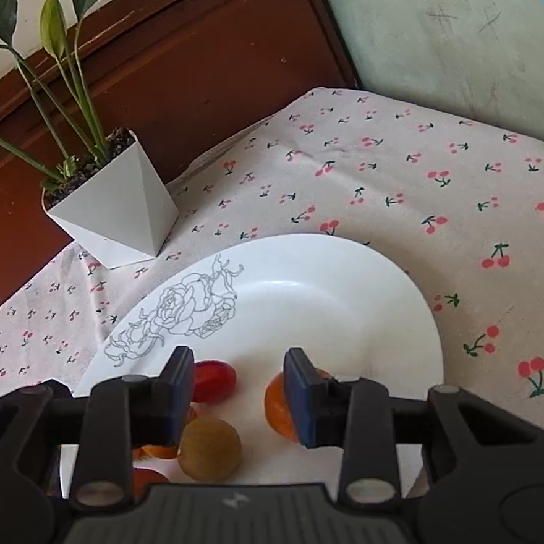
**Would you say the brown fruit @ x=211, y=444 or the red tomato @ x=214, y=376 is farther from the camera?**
The red tomato sits farther back.

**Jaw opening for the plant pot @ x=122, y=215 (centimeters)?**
roughly 7.9 cm

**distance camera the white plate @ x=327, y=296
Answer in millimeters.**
Approximately 230 mm.

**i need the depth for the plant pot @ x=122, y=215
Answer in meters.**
The camera is 0.333 m from the plant pot @ x=122, y=215.

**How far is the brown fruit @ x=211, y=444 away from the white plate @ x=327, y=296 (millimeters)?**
Somewhere around 96 mm.

